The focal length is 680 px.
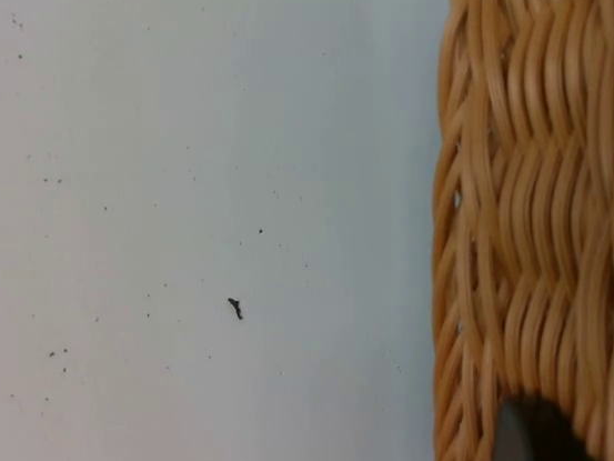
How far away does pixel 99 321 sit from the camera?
238 millimetres

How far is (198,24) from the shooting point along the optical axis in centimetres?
26.1

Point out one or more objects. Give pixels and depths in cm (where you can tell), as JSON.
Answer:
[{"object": "basket", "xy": [553, 234]}, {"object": "small dark fleck", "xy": [235, 308], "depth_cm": 26.6}]

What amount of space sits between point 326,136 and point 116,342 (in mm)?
127

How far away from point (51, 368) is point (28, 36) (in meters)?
0.109

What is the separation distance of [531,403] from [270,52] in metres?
0.207

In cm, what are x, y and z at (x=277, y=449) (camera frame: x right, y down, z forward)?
(-1.2, 8.9, 27.5)

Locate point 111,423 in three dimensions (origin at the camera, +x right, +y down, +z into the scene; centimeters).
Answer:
(-6.8, 6.7, 23.8)

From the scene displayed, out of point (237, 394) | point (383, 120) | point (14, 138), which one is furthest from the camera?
point (383, 120)

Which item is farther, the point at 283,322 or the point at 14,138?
the point at 283,322

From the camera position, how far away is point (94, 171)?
0.239 metres

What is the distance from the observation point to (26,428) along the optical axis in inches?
8.75

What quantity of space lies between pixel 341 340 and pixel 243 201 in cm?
7.8

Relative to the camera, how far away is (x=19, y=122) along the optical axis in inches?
8.90

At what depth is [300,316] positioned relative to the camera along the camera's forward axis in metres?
0.288

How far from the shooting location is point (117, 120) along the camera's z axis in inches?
9.57

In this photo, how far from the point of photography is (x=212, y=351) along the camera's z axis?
260mm

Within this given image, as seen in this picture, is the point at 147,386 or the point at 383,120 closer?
the point at 147,386
